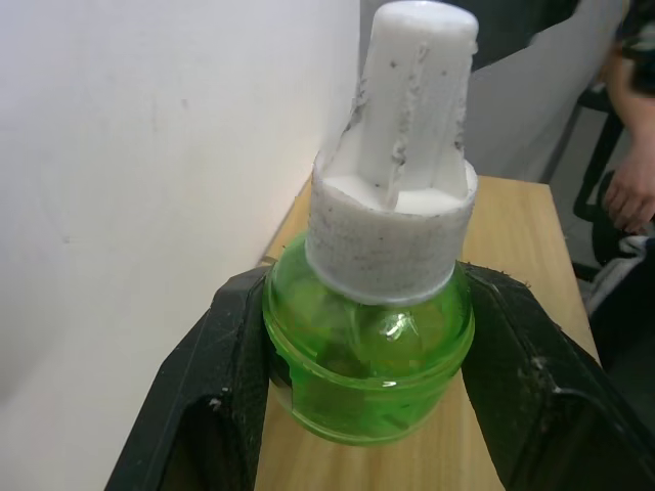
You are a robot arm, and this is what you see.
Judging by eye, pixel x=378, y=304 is 7cm from the camera.
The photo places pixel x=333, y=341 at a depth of 7cm.
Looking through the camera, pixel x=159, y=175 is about 24cm away.
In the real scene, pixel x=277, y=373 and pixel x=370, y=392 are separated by 2cm, point to point.
